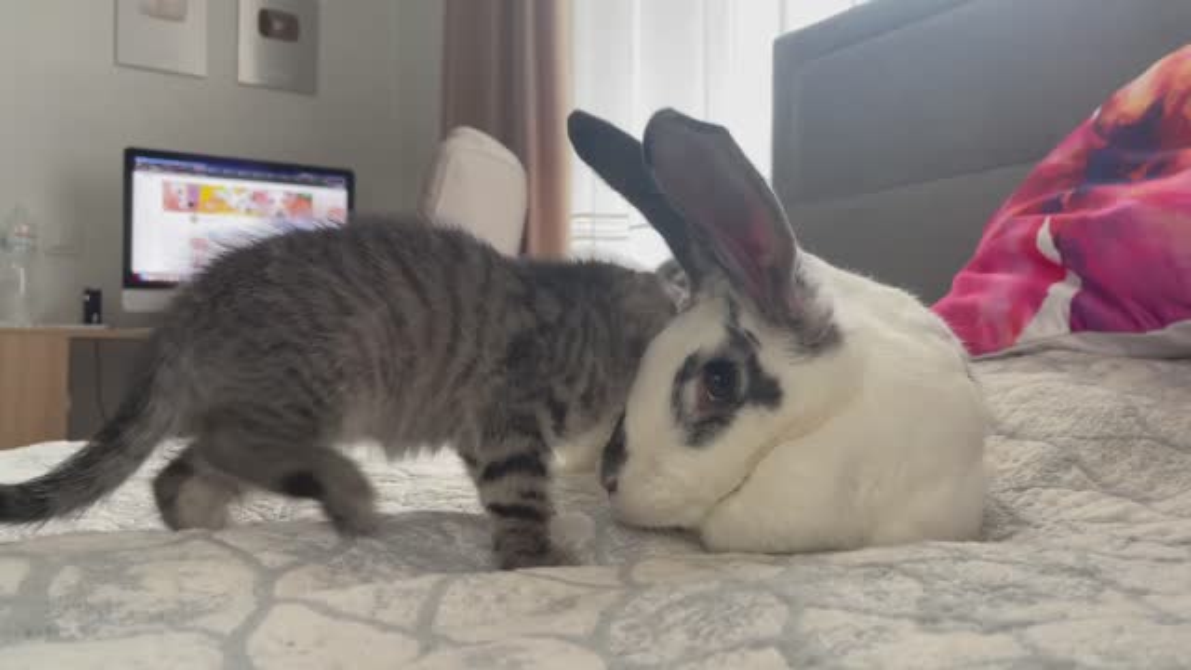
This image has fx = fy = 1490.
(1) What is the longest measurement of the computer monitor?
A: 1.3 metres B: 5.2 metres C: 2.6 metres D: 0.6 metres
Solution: D
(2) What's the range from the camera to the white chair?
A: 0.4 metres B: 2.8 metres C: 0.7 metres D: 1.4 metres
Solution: B
